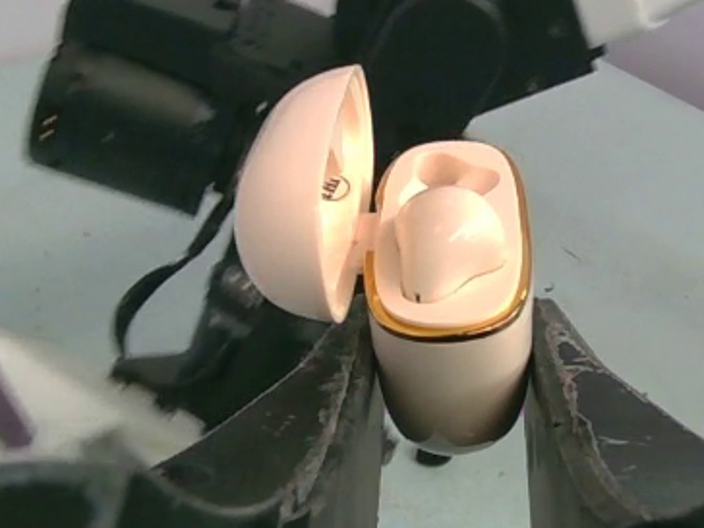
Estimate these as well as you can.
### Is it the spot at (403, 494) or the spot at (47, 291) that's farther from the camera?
the spot at (47, 291)

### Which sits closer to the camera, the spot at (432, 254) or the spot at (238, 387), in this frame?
the spot at (432, 254)

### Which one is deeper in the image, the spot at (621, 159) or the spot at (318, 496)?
the spot at (621, 159)

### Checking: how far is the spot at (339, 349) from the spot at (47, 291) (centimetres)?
41.8 cm

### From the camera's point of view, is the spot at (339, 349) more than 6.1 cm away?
yes

